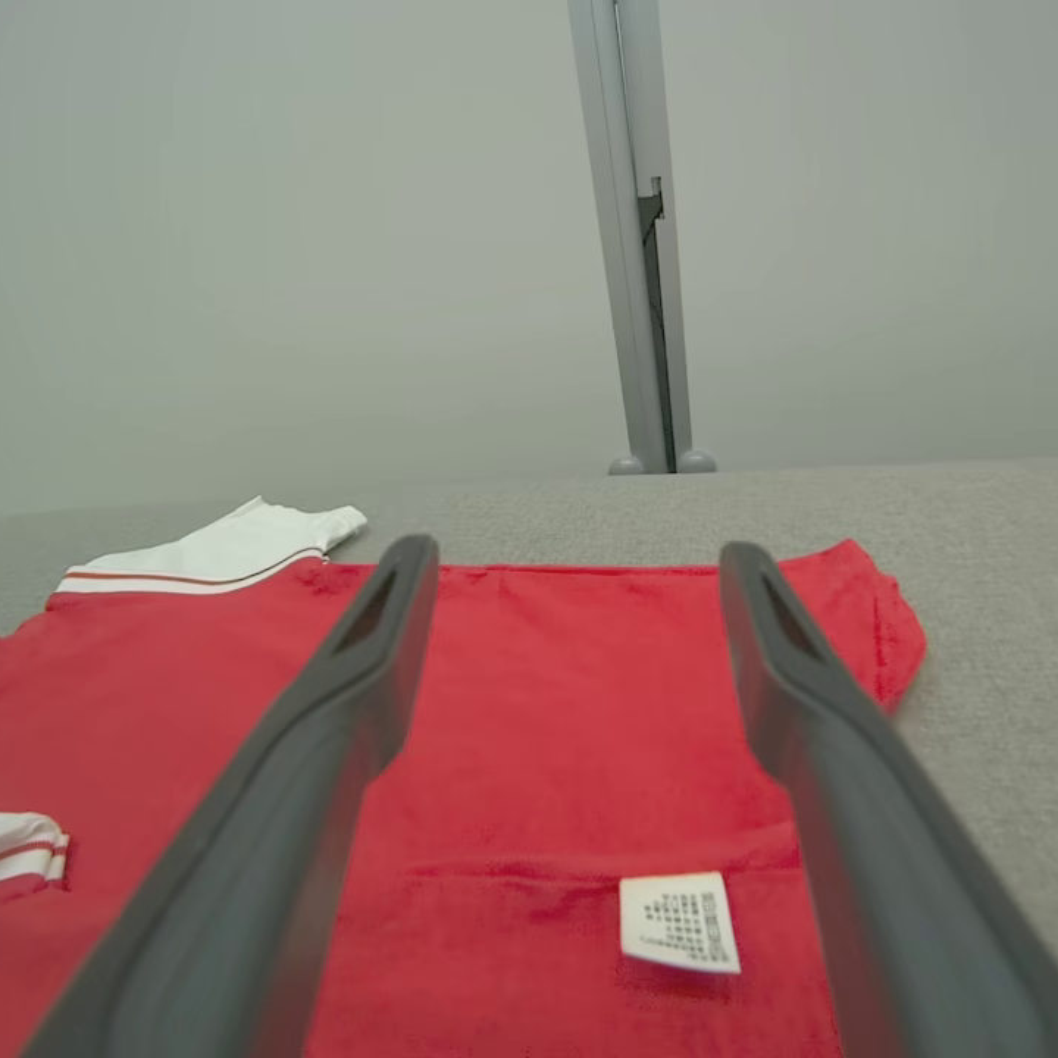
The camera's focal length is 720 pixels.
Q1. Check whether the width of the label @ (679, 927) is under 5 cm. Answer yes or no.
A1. yes

